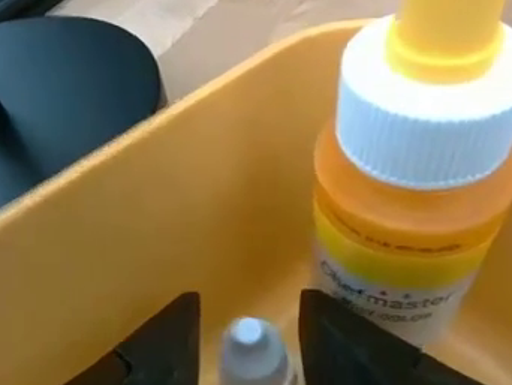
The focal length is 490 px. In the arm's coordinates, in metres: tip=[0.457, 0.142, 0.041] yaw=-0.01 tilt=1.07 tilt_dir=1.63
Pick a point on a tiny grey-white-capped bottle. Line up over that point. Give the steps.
Tiny grey-white-capped bottle: pixel (255, 378)
Going straight down, the gripper lands at: (253, 317)
Error right in the image ≈ -0.001 m
Error up in the image ≈ -0.012 m
Image right, in the arm's axes = (cos(yaw), sin(yaw)) = (cos(-0.01), sin(-0.01)) = (1.000, -0.010)
Image up, in the arm's axes = (-sin(yaw), cos(yaw)) = (0.010, 1.000)
Move = error right × image right + error up × image up = -0.001 × (1.000, -0.010) + (-0.012) × (0.010, 1.000) = (-0.001, -0.012) m
Target = tip + move = (0.457, 0.142) + (-0.001, -0.012) = (0.456, 0.130) m
Length of the move = √((-0.001)² + (-0.012)²) = 0.012 m
Lined up before moving (within 0.02 m)? 0.012 < 0.02, so yes
